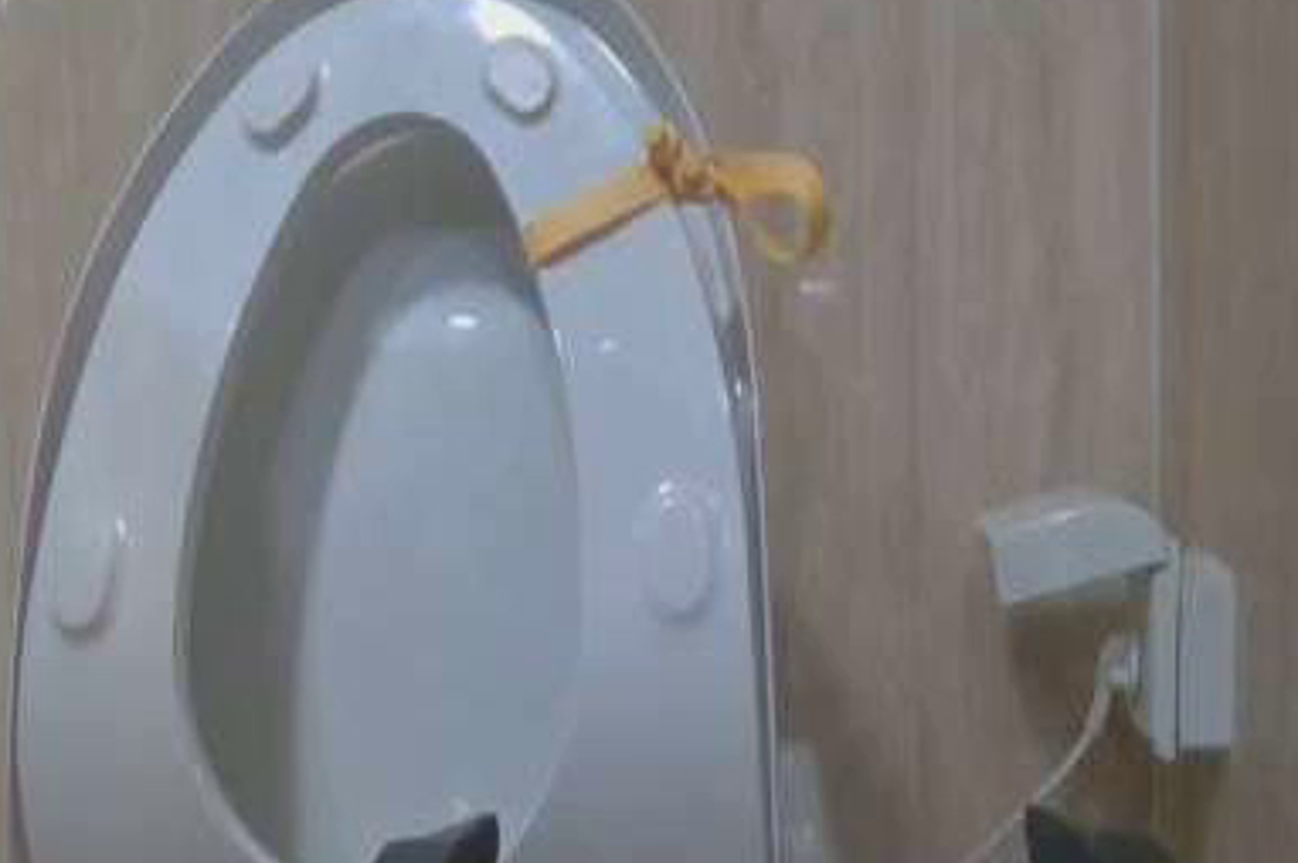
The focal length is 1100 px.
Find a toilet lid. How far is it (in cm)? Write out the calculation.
Pixel: (392, 507)
Edges: (31, 494), (752, 426)
Apparent span = √((752 − 31)² + (494 − 426)²) = 724 px
Actual span ≈ 34.5 cm
Distance = focal length × actual span / apparent span = 1100 × 34.5 / 724 = 52.4 cm
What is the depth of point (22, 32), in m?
0.874
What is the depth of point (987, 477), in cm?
80.2
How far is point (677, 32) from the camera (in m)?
0.817
